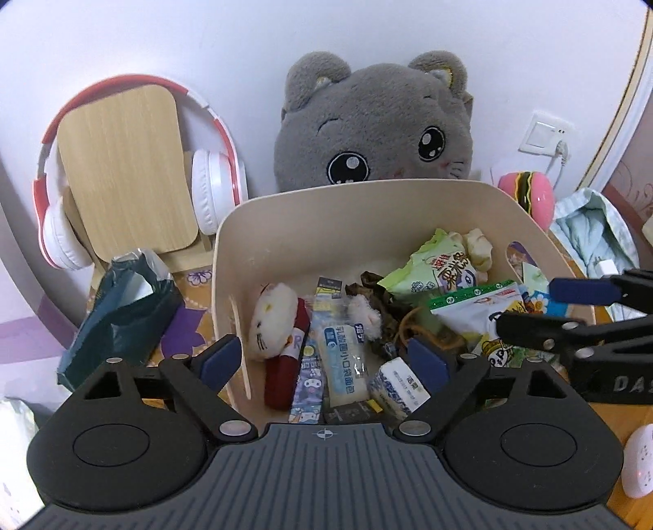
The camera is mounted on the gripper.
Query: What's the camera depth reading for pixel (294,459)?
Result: Roughly 5.2 centimeters.
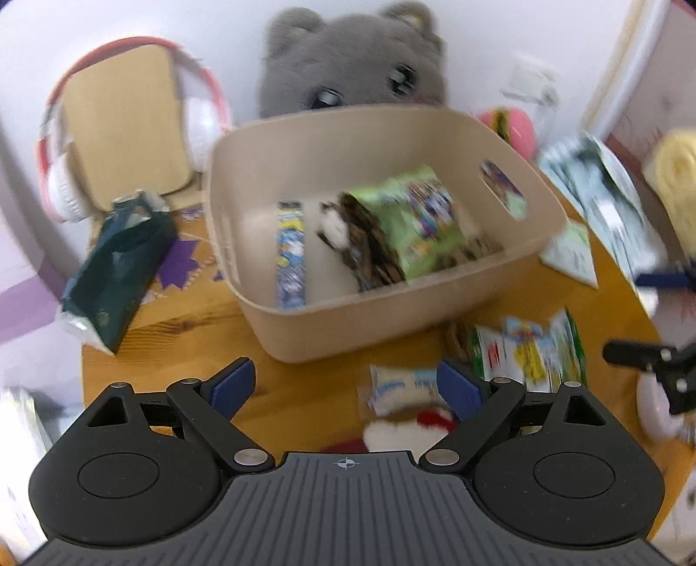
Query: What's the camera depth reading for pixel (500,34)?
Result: Roughly 36.6 centimeters.
